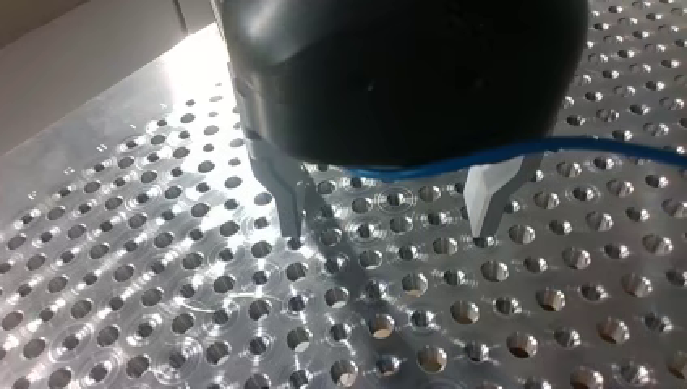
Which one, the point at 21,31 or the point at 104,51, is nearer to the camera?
the point at 104,51

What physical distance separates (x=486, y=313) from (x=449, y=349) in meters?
0.02

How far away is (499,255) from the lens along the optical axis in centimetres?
17.8

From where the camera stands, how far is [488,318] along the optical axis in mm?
162

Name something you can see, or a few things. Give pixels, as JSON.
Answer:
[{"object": "cable", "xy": [452, 161]}]

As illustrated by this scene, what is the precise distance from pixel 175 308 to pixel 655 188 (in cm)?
18.6

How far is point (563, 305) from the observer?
162mm

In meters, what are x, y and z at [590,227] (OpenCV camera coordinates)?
(0.088, 0.007, 0.180)

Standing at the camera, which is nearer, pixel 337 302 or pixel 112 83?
pixel 337 302

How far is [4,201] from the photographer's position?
242 mm

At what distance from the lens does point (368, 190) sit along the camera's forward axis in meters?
0.21

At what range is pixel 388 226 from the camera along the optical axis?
0.19 metres

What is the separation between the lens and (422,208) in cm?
19.8

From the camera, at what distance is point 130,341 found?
0.584ft

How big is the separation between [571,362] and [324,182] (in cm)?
11.8

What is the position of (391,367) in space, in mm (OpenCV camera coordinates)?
(13, 50, 157)

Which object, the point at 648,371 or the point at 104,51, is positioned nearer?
the point at 648,371

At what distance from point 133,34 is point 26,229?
1.86 m
